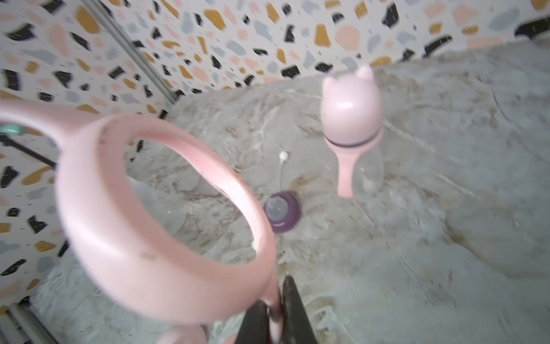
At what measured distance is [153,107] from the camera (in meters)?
0.80

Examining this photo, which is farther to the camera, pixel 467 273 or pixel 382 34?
pixel 382 34

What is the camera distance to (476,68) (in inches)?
14.83

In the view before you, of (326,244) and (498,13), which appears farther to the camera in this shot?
(498,13)

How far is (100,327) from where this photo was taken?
0.38 meters

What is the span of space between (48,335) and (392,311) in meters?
0.65

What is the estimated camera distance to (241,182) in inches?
4.54

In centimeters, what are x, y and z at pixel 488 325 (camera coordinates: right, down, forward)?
(22.1, 14.8, 20.5)

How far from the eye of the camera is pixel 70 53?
1.920 ft

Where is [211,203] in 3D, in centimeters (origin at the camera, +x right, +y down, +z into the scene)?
(-13.9, 6.4, 44.1)

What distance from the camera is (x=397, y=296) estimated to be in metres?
0.24

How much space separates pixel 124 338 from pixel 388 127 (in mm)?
588

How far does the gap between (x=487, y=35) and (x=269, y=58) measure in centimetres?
49.0

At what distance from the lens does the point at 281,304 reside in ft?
0.26

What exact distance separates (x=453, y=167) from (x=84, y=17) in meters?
0.99

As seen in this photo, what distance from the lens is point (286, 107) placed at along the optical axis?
1.721 ft

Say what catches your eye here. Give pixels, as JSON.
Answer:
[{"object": "pink collar", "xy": [167, 287]}]

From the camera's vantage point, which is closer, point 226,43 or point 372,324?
point 372,324
